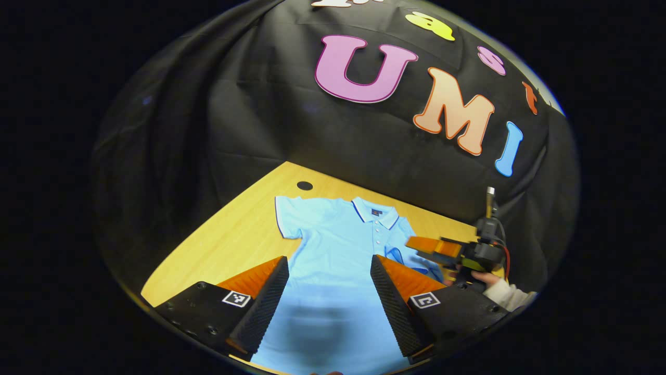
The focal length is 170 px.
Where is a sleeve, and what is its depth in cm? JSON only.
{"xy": [302, 212], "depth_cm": 41.1}
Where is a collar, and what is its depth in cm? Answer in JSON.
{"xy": [364, 206], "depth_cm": 50.0}
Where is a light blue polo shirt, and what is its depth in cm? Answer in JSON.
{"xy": [364, 228], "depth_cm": 42.5}
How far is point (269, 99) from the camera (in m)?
0.483
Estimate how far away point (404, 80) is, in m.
0.378
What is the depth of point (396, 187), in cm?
59.7
